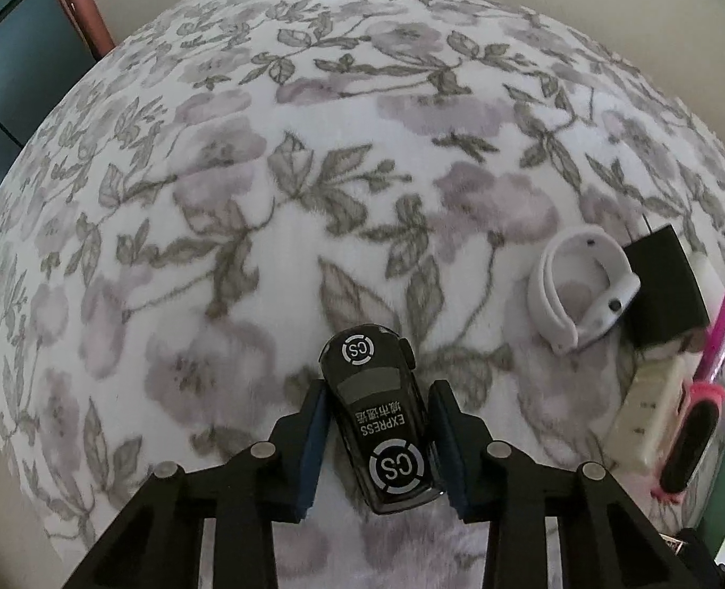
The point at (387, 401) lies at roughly 0.10 m from the camera.
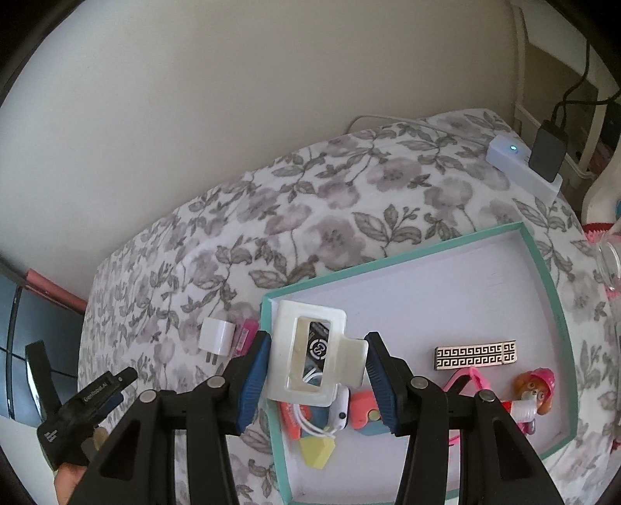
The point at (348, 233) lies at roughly 0.28 m from the camera.
